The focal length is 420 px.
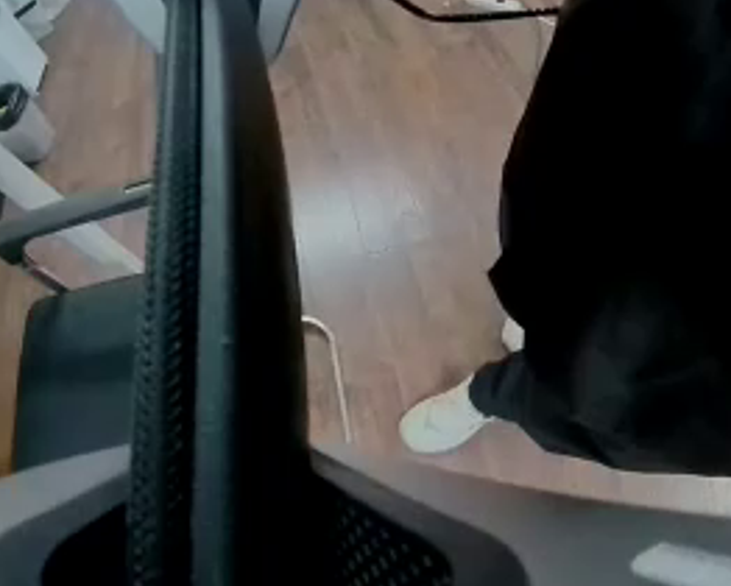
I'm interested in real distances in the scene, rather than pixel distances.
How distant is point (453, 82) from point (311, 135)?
1.652 ft

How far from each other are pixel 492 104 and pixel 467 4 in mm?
531

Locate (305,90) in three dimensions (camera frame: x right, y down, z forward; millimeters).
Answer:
(-179, -692, 1323)

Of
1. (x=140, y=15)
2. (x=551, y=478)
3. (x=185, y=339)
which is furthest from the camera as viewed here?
(x=551, y=478)

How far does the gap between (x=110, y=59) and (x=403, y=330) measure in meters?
1.795

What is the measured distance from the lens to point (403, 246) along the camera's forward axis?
112.7 centimetres

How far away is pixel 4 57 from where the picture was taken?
121.6 centimetres

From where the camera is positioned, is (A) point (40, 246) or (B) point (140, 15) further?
(A) point (40, 246)

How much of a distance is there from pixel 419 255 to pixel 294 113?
640 millimetres

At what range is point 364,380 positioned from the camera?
1.026 m

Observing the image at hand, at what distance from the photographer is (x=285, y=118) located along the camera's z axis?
4.228 ft

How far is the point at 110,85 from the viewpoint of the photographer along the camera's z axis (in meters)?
1.454

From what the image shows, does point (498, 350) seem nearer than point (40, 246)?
Yes

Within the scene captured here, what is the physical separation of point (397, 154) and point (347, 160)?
5.87 inches

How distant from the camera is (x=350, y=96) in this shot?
1.303m

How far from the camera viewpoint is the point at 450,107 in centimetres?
126.5

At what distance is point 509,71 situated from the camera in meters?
1.307

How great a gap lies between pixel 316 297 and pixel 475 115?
0.742m

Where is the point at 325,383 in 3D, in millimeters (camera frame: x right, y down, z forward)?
(-93, 221, 1026)

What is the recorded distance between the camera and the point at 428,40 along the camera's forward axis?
137.2cm

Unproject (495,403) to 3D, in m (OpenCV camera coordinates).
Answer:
(0.243, 0.204, 0.805)

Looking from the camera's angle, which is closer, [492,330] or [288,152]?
[492,330]

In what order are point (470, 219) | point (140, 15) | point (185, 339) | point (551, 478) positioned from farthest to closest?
point (470, 219) → point (551, 478) → point (140, 15) → point (185, 339)
